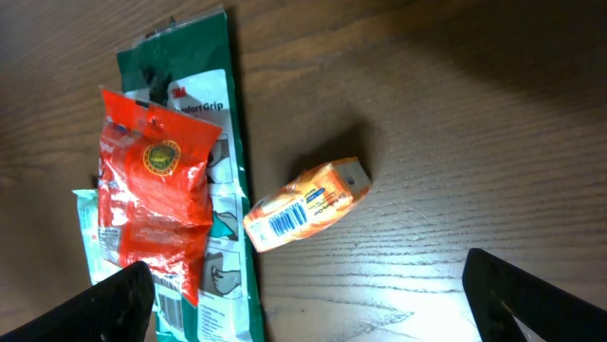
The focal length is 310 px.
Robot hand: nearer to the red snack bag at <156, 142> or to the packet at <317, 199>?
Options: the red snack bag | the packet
the packet
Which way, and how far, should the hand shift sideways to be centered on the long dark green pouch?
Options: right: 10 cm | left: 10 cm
left: 10 cm
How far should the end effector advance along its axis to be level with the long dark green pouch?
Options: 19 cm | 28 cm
19 cm
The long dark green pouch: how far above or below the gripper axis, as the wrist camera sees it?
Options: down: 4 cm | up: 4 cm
up: 4 cm
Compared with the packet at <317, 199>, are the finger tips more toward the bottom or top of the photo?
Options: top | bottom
bottom
